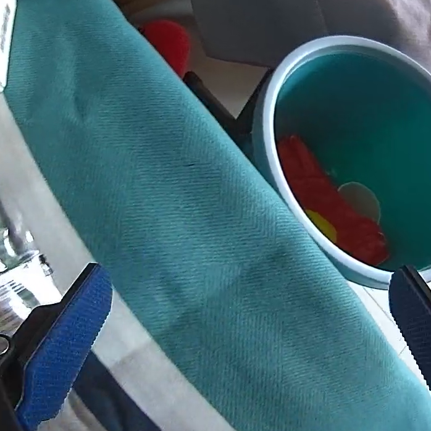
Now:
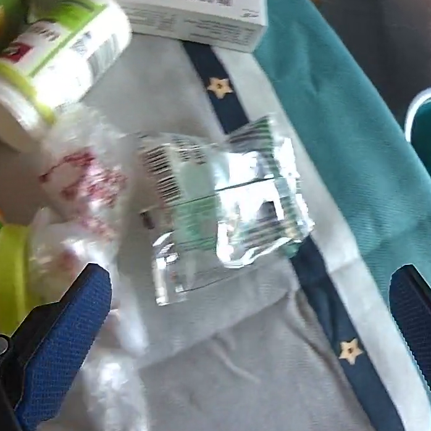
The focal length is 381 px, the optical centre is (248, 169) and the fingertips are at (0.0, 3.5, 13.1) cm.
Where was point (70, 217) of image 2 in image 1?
out of view
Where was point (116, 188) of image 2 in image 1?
out of view
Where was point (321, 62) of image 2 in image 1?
[92, 73]
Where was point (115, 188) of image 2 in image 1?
out of view
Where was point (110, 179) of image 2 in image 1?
out of view
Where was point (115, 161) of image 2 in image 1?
out of view
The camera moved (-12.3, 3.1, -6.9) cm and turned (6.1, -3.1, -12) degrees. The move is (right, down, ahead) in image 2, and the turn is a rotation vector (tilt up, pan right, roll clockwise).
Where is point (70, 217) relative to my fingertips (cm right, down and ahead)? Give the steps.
Match in image 1: out of view, so can't triangulate
Depth by eye: about 14.6 cm
Right of the camera: about -7.5 cm
Down from the camera: about 2.0 cm
Offset = (right, down, depth) - fingertips = (-7.5, 2.0, 14.6) - (0.0, 3.5, 13.1) = (-7.5, -1.5, 1.5) cm
Is that point where the fingertips would close? no
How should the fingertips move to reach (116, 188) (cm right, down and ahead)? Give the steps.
Match in image 1: out of view, so can't triangulate
Depth by eye: about 16.0 cm
Right of the camera: about -5.8 cm
Down from the camera: about 0.8 cm
Offset = (right, down, depth) - fingertips = (-5.8, 0.8, 16.0) - (0.0, 3.5, 13.1) = (-5.8, -2.7, 2.9) cm
Is that point where the fingertips would close? no
